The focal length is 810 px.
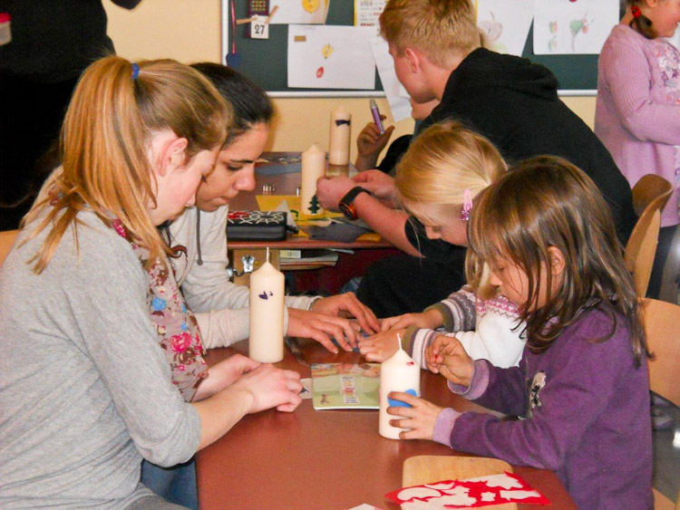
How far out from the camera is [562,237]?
129cm

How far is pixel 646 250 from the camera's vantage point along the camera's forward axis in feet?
7.75

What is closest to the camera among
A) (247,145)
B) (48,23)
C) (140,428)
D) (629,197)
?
(140,428)

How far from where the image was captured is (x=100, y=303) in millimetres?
1088

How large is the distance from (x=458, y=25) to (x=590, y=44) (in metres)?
2.19

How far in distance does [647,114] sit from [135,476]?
2.38 meters

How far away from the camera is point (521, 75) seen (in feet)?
7.32

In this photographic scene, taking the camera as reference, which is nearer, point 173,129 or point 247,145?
point 173,129

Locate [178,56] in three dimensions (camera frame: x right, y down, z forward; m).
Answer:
(-0.79, -0.97, 3.97)

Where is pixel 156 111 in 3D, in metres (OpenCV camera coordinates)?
(-0.28, -0.22, 1.23)

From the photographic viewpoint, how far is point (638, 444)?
1.31 m

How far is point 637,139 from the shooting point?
3059 millimetres

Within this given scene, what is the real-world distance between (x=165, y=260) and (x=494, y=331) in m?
0.65

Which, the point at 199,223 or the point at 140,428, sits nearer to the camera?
the point at 140,428

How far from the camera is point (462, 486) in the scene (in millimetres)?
1092

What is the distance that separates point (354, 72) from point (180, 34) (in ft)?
2.89

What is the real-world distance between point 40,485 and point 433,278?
4.63 feet

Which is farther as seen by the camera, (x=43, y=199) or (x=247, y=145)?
(x=247, y=145)

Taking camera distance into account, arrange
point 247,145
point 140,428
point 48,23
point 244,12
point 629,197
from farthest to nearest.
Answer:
point 244,12, point 48,23, point 629,197, point 247,145, point 140,428

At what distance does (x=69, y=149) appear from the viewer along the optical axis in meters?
1.21

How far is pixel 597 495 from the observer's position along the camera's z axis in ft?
4.24

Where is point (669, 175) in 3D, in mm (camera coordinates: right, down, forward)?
(1272, -308, 3141)

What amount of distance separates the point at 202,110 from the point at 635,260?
1.50m
